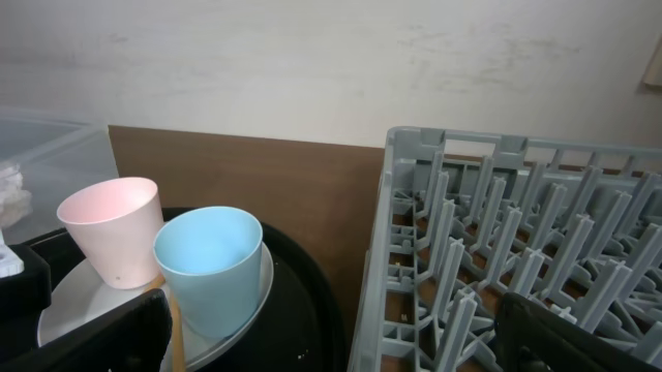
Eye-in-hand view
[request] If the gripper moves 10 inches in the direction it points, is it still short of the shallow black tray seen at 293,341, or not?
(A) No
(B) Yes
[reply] A
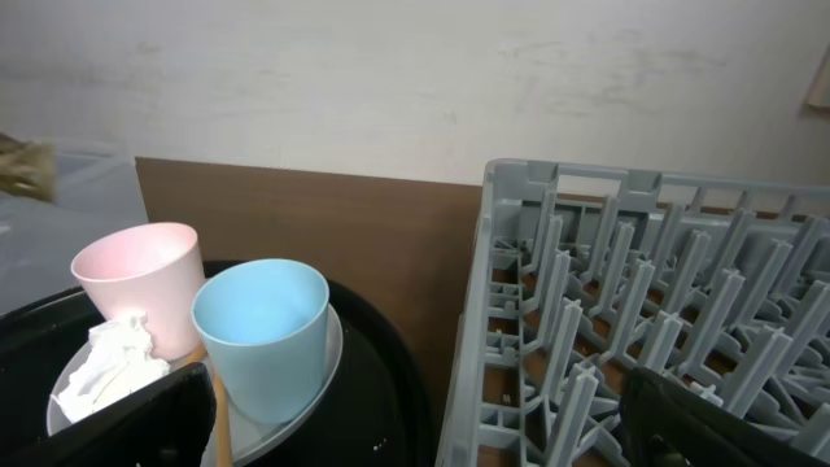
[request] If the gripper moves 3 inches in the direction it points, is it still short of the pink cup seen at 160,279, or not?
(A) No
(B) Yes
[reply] B
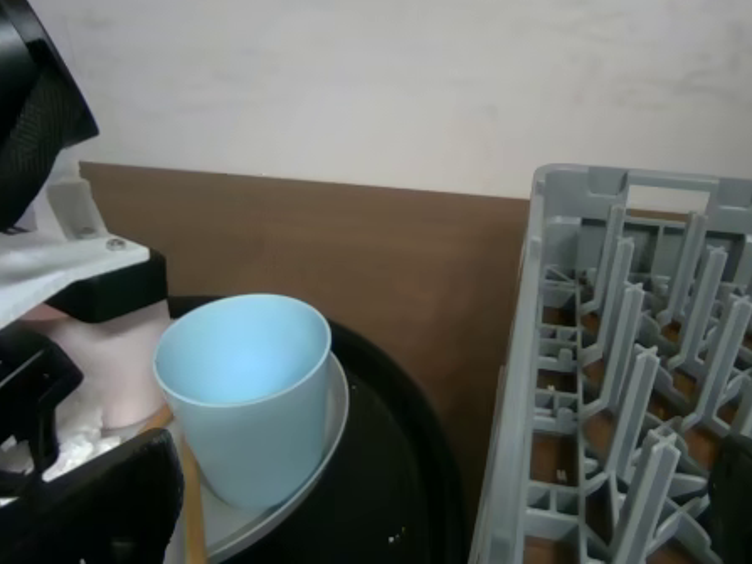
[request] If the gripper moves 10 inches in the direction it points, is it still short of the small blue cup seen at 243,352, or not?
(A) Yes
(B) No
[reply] B
